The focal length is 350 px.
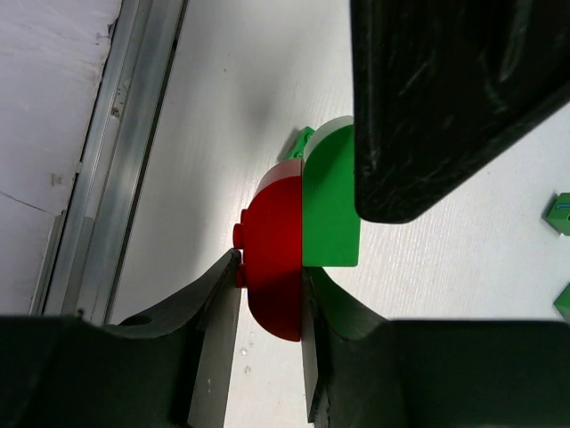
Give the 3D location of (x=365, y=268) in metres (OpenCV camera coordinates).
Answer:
(0.068, 0.042, 0.297)

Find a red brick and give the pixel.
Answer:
[276, 259]

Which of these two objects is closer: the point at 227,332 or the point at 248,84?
the point at 227,332

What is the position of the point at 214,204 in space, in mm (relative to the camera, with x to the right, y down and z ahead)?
(-53, -11, 263)

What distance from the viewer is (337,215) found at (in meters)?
0.111

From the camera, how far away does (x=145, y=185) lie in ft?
0.819

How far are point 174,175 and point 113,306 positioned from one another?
10.3 cm

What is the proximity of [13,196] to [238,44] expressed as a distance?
187mm

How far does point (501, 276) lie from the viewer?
336mm

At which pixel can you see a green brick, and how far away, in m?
(331, 210), 0.110 m

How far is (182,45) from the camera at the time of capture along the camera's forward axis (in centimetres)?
25.3

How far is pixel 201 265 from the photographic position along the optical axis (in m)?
0.262

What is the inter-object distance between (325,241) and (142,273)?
18.3cm

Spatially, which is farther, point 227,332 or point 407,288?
point 407,288

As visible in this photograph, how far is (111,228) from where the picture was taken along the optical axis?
247 mm

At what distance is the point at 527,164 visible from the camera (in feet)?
1.115

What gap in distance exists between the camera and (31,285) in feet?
0.747

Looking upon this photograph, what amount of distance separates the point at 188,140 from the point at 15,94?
11.0 cm

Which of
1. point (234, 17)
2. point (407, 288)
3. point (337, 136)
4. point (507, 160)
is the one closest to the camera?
point (337, 136)
